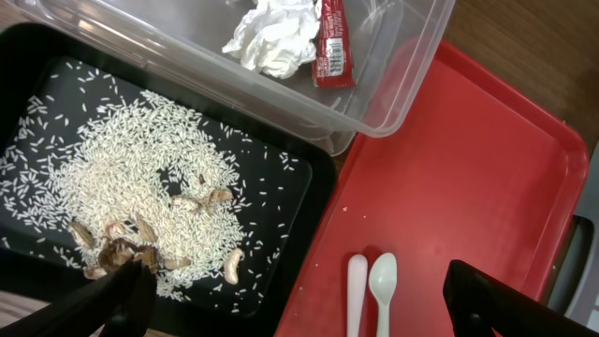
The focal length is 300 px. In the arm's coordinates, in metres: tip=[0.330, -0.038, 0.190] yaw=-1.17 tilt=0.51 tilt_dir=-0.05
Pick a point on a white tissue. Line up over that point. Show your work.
White tissue: pixel (271, 45)
Where the gripper would land: (248, 205)
Offset right in the image ~ 0.015 m
Offset up in the image ~ 0.141 m
Image right, in the arm's axes = (cos(yaw), sin(yaw)) = (cos(-1.17), sin(-1.17)) = (0.390, -0.921)
Image up, in the arm's axes = (-sin(yaw), cos(yaw)) = (0.921, 0.390)
Move = offset right * image right + offset up * image up = 0.015 * (0.390, -0.921) + 0.141 * (0.921, 0.390) = (0.136, 0.041) m
New position = tip + move = (0.330, -0.038) + (0.136, 0.041) = (0.466, 0.003) m
Length of the move = sqrt(0.136**2 + 0.041**2) = 0.142 m
Already lined up (within 0.02 m)? 0.142 >= 0.02, so no
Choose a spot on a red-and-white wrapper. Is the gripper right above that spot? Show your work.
Red-and-white wrapper: pixel (333, 64)
Where the gripper would land: (248, 205)
Offset right in the image ~ 0.074 m
Offset up in the image ~ 0.131 m
Image right, in the arm's axes = (cos(yaw), sin(yaw)) = (cos(-1.17), sin(-1.17)) = (0.390, -0.921)
Image up, in the arm's axes = (-sin(yaw), cos(yaw)) = (0.921, 0.390)
Move = offset right * image right + offset up * image up = 0.074 * (0.390, -0.921) + 0.131 * (0.921, 0.390) = (0.150, -0.017) m
New position = tip + move = (0.330, -0.038) + (0.150, -0.017) = (0.480, -0.055) m
Length of the move = sqrt(0.150**2 + (-0.017)**2) = 0.151 m
Lined up (within 0.02 m)? 0.151 >= 0.02, so no
